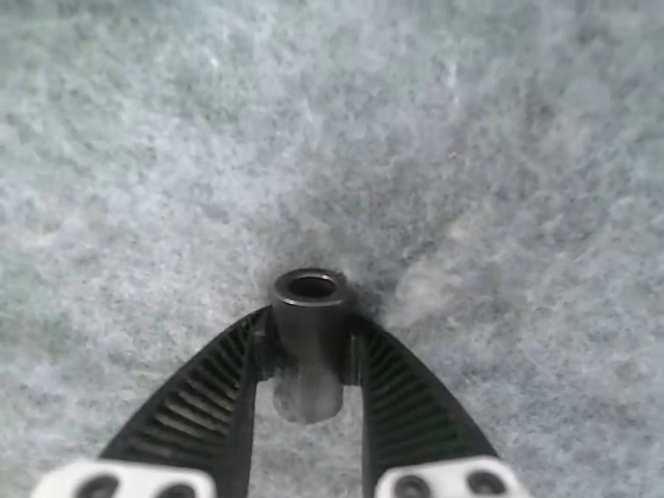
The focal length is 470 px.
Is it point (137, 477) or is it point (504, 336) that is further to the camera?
point (504, 336)

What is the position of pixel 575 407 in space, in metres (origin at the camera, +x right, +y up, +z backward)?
(0.069, -0.045, -0.132)

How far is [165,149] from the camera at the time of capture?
0.106 m

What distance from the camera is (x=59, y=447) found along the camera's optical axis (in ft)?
0.471

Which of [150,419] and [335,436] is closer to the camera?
[150,419]

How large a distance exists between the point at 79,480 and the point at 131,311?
0.058 meters

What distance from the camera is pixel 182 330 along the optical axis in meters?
0.125

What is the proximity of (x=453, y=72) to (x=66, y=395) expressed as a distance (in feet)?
0.438

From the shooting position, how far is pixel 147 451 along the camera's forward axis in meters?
0.080

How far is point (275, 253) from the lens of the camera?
11.5 centimetres

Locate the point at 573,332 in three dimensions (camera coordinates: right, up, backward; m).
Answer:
(0.064, -0.023, -0.122)

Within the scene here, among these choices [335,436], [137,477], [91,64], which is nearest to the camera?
[137,477]

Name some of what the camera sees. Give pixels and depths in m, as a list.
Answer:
- dark sleeve [308,311]: 0.104 m

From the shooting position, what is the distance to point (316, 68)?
0.321ft

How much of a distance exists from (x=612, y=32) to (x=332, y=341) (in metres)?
0.087

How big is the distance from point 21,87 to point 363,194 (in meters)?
0.078

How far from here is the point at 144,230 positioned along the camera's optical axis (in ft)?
0.375

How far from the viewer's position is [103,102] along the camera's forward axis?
0.335 feet
